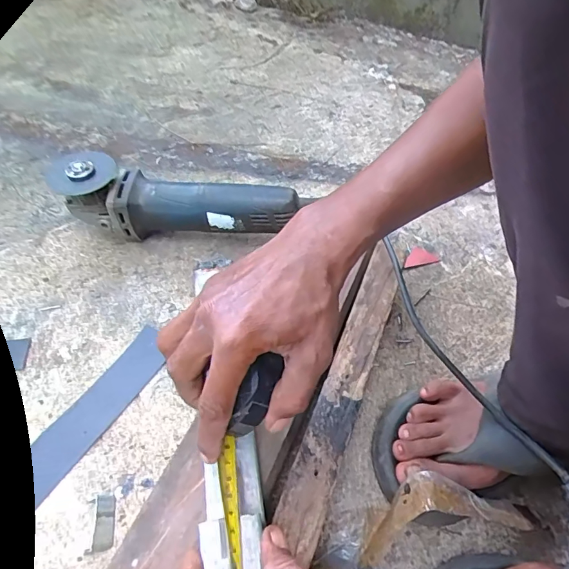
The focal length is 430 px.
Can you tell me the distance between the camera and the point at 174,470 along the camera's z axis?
12.40 inches

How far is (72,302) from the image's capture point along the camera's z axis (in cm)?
46.2

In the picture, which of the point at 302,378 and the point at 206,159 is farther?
the point at 206,159

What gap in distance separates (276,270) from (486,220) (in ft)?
1.382

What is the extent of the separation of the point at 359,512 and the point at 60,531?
0.793ft

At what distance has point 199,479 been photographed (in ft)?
1.025

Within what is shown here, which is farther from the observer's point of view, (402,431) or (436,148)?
(402,431)

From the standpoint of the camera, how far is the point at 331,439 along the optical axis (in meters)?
0.339

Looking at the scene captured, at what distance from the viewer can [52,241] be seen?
506 mm

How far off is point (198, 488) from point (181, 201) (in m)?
0.301

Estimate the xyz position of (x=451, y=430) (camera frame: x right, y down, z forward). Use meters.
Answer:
(0.144, 0.125, 0.365)

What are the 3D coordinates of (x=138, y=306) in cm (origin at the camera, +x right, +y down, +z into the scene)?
(-16.0, 2.4, 46.4)

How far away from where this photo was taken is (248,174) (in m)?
0.596

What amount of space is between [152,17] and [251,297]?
32.48 inches

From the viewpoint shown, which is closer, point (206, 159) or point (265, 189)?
point (265, 189)

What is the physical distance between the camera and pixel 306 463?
0.327 metres

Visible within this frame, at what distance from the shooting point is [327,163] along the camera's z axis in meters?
0.622

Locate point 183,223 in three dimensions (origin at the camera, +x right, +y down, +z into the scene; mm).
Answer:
(-119, -72, 499)

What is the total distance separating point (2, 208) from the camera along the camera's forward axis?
532mm

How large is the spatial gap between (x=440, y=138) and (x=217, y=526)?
0.943 ft

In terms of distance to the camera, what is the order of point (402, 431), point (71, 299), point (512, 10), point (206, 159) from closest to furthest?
point (512, 10)
point (402, 431)
point (71, 299)
point (206, 159)

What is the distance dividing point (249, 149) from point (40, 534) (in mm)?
515

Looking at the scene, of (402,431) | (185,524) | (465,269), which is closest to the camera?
(185,524)
